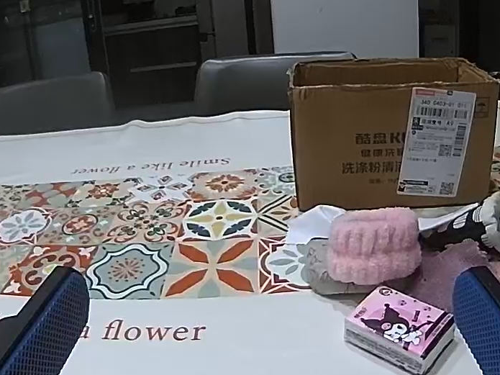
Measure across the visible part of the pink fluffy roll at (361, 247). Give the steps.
Real span ~ 7.4 cm
Edge pixels: (327, 251), (418, 243)
Span in the image = sqrt((418 - 327)**2 + (251 - 243)**2) = 91 px
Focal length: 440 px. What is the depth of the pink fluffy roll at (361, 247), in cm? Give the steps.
Distance from the camera = focal length * real span / span in the image = 440 * 7.4 / 91 = 35.8 cm
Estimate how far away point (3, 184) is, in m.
0.654
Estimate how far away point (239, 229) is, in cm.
48.5
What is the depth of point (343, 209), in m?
0.465
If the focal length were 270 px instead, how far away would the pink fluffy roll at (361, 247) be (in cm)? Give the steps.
Distance from the camera = focal length * real span / span in the image = 270 * 7.4 / 91 = 22.0 cm
